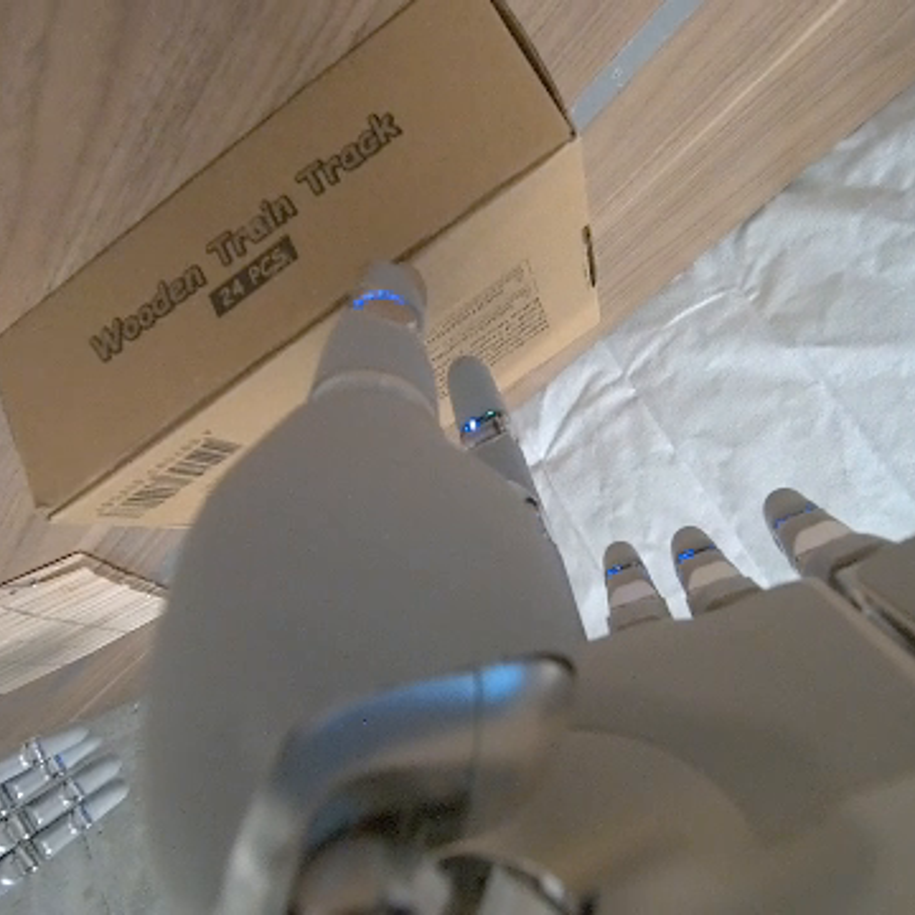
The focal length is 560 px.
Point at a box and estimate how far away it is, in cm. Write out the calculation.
Location: (407, 166)
Edges: (27, 482), (567, 122)
Span in the image = √((567 - 27)² + (482 - 122)²) = 649 px
Physical span ≈ 20.2 cm
Distance from the camera = focal length · physical span / span in the image = 560 · 20.2 / 649 = 17.4 cm
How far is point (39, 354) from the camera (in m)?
0.19
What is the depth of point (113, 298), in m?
0.19
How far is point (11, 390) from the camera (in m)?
0.20
